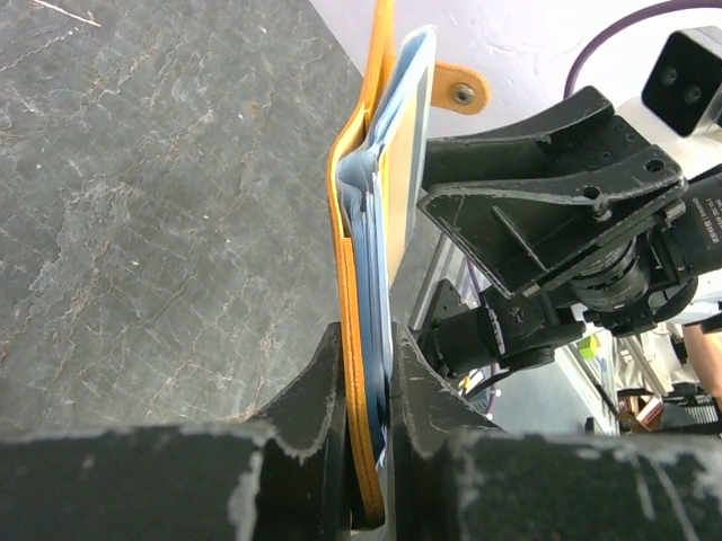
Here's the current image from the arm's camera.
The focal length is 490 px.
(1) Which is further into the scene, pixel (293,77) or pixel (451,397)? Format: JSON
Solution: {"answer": "pixel (293,77)"}
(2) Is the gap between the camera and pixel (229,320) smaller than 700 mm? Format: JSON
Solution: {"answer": true}
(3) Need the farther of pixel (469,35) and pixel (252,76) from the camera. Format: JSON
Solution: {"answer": "pixel (469,35)"}
